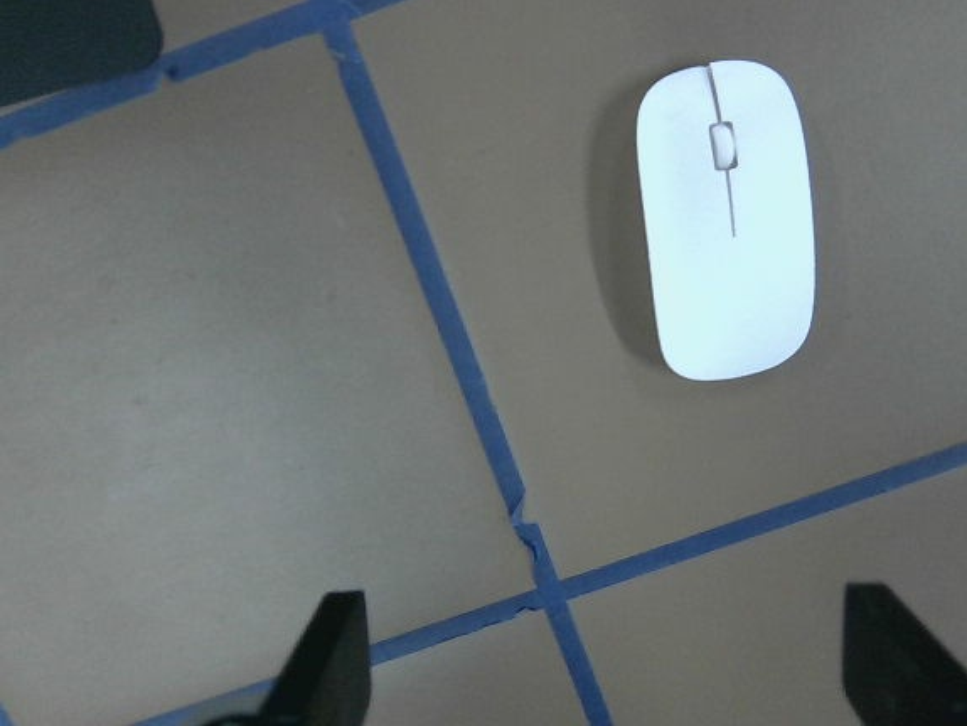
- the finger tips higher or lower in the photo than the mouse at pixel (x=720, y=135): lower
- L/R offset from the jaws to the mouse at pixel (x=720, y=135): right by 4.7 centimeters
